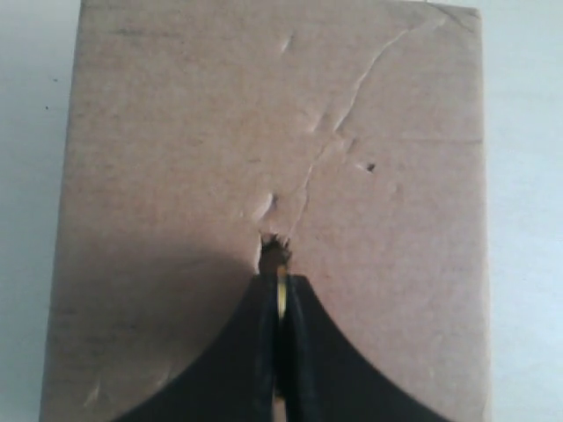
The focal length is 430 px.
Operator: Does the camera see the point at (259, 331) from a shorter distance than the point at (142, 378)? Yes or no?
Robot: yes
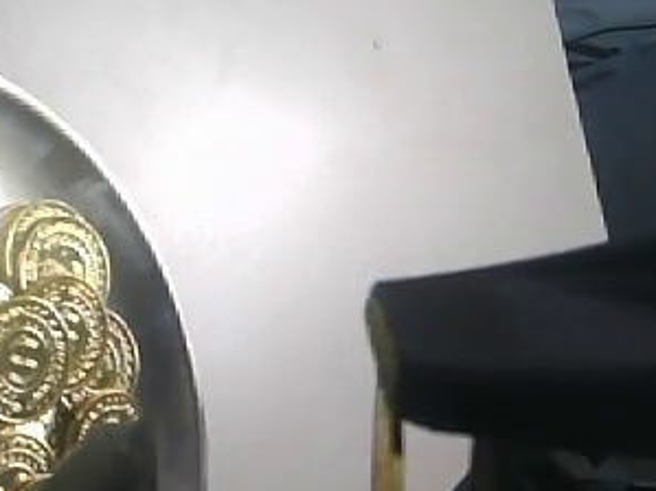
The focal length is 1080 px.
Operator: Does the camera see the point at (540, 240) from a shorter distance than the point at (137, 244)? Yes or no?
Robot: no
